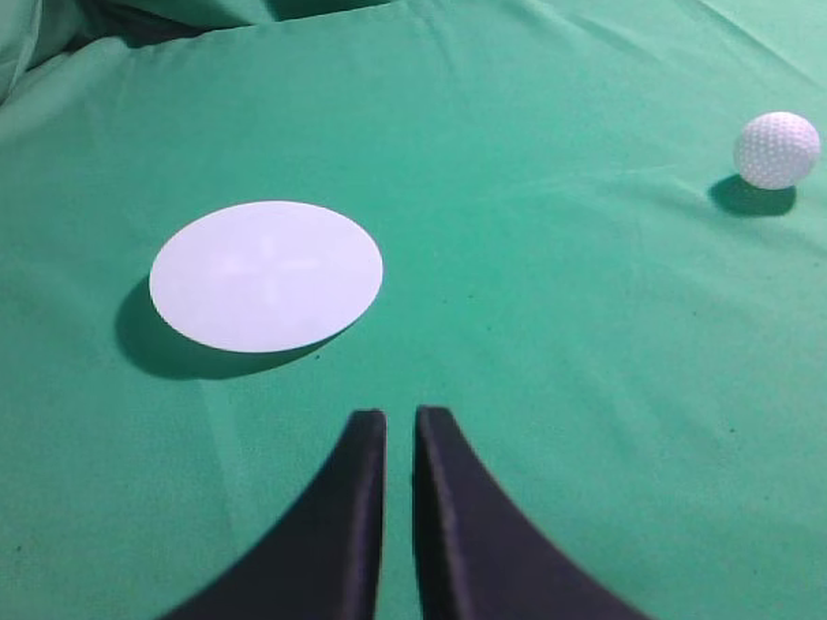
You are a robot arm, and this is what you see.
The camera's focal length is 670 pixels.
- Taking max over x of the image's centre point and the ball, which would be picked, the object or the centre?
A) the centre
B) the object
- B) the object
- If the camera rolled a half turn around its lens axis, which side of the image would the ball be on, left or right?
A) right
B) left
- B) left
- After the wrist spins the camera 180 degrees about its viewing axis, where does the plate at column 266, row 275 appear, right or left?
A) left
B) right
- B) right
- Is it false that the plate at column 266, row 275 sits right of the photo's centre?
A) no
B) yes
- B) yes
